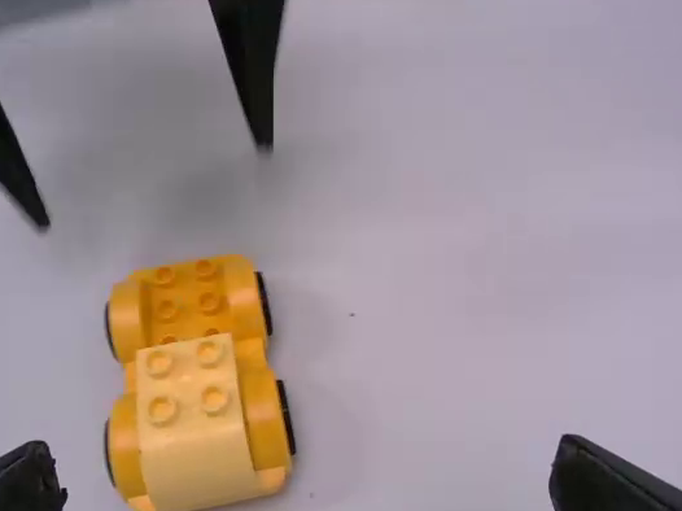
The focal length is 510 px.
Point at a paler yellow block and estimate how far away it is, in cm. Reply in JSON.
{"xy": [195, 432], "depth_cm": 15.1}
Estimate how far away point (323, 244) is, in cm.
24.0
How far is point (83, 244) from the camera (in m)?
0.244
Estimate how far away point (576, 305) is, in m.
0.217
